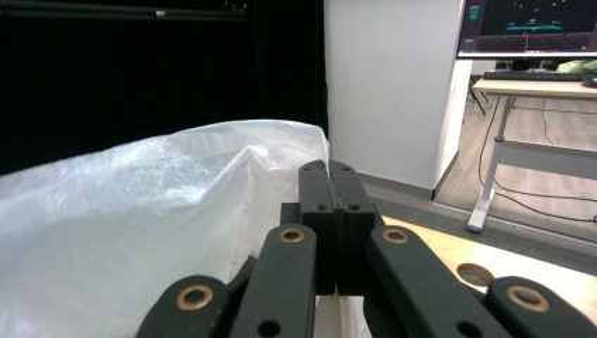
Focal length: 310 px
point (478,85) distance to camera:
1.34 metres
point (324,58) camera distance:
1.85 metres
sensor-to-point (575,210) distance:
1.68 metres
point (559,218) camera distance:
1.62 metres
camera range to point (530,235):
1.53 metres
sensor-to-point (337,106) distance:
1.99 metres
